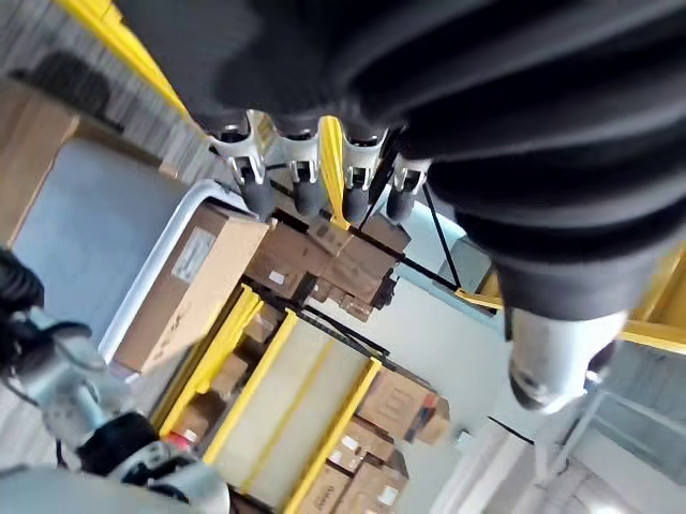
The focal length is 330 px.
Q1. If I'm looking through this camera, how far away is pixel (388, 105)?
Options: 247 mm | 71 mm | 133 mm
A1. 71 mm

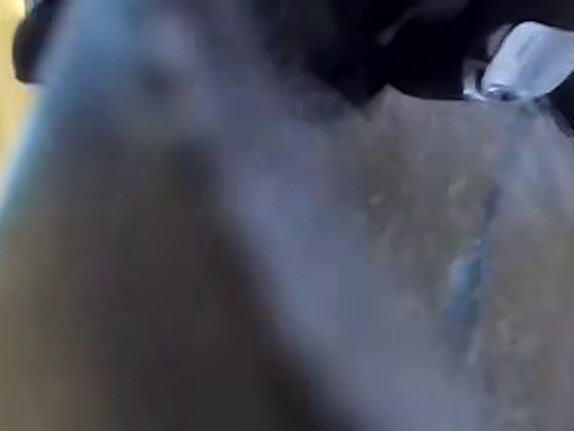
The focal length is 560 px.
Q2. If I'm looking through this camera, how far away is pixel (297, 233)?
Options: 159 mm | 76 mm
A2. 76 mm

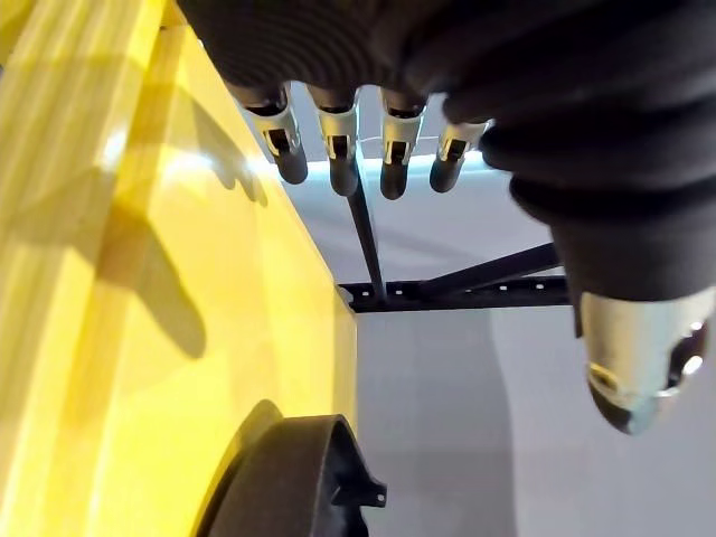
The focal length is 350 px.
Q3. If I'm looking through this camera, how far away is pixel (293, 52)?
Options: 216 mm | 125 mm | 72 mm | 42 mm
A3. 72 mm

